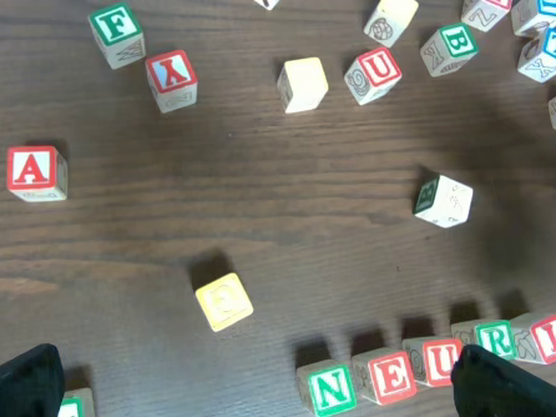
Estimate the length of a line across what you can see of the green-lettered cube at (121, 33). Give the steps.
Real size ≈ 3.4 cm
Endpoints: (97, 43), (140, 26)
Size in the image = sqrt((140 - 97)^2 + (43 - 26)^2) = 46 px
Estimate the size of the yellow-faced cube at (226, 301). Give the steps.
Real size ≈ 3.0 cm
Endpoints: (204, 312), (245, 292)
Size in the image = sqrt((245 - 204)^2 + (312 - 292)^2) = 46 px
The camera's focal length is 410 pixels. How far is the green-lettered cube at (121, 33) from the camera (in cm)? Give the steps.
Depth = focal length * real size / size in the image = 410 * 3.4 / 46 = 30.3 cm
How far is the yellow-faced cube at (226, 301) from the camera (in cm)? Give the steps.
Depth = focal length * real size / size in the image = 410 * 3.0 / 46 = 26.7 cm
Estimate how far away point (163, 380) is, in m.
0.282
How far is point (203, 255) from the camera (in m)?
0.304
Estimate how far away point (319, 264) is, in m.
0.318
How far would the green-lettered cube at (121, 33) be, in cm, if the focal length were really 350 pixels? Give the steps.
Depth = focal length * real size / size in the image = 350 * 3.4 / 46 = 25.9 cm
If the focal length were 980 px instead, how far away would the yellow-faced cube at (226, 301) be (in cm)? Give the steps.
Depth = focal length * real size / size in the image = 980 * 3.0 / 46 = 63.9 cm
